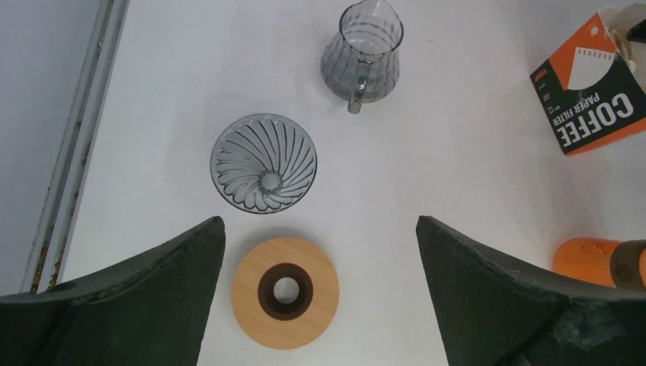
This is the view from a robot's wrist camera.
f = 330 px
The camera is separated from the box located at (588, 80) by 396mm.
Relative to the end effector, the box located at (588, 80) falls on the right.
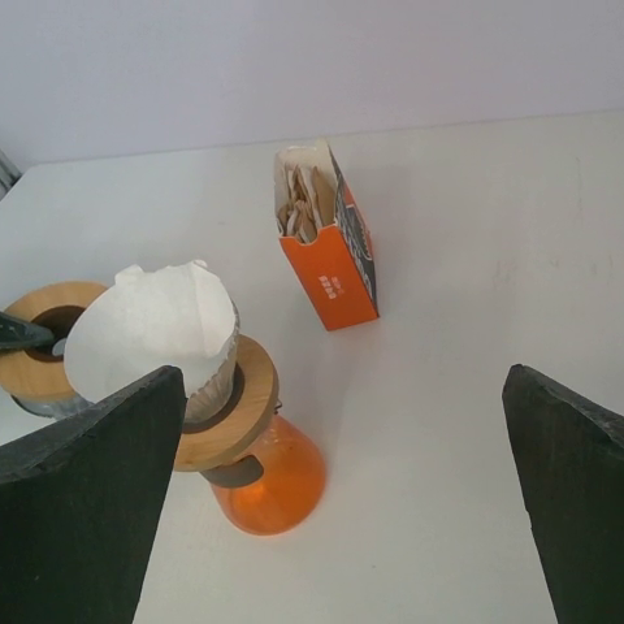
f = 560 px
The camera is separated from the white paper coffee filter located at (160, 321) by 329mm.
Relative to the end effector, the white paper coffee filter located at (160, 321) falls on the left.
